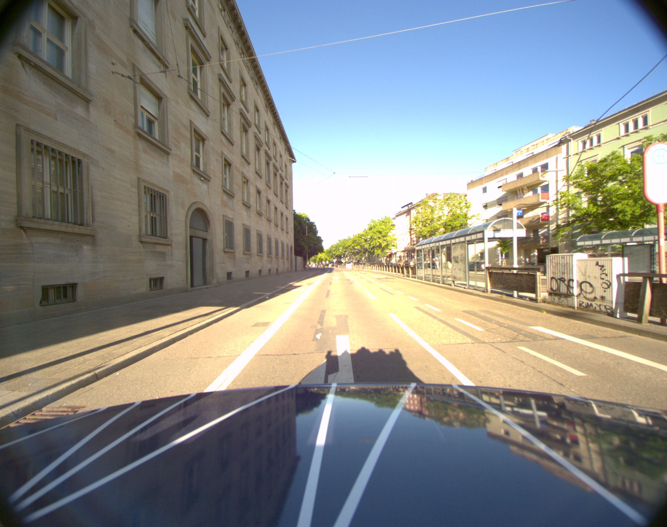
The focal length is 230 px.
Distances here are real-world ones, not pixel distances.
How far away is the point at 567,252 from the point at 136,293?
40.7m

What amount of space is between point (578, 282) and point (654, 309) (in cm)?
145

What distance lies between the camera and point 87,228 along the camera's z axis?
701 centimetres

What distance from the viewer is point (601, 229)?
21.2 m

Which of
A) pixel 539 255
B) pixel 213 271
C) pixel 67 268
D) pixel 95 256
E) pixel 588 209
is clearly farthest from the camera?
pixel 539 255

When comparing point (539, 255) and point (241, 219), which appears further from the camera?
point (539, 255)

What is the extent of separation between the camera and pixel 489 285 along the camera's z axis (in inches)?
367

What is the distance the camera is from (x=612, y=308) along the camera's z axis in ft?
17.2

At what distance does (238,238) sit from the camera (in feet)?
58.7

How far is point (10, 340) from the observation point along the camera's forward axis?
4899mm

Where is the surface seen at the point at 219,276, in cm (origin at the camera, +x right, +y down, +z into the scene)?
(-734, 66, 1494)

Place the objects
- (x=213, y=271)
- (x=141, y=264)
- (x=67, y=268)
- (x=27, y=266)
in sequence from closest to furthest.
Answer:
(x=27, y=266)
(x=67, y=268)
(x=141, y=264)
(x=213, y=271)

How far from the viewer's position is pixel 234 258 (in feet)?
56.5

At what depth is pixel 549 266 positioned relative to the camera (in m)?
6.70

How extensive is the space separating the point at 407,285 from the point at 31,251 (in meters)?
15.5

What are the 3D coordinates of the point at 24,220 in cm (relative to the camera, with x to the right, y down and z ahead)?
(-741, -109, 560)

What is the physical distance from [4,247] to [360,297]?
10.6 meters

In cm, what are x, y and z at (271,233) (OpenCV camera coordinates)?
(-729, -378, 2684)

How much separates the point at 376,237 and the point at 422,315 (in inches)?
2261

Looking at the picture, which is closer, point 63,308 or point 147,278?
point 63,308

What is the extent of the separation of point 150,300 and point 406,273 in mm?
17822

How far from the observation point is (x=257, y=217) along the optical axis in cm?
2245

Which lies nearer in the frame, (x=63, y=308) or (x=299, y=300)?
(x=63, y=308)
